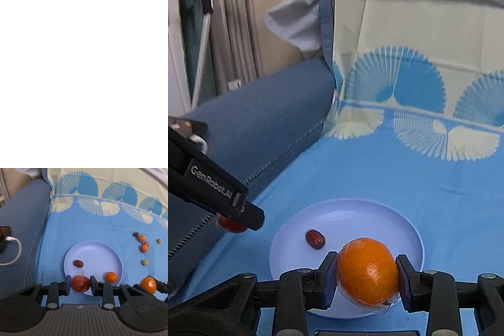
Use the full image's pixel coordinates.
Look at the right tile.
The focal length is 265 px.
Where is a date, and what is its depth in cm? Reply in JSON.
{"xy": [315, 239], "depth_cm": 34.7}
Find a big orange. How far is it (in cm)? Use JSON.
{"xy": [369, 271], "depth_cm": 12.1}
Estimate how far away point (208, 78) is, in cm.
71.1
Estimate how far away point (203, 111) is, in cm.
39.3
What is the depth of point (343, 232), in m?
0.376
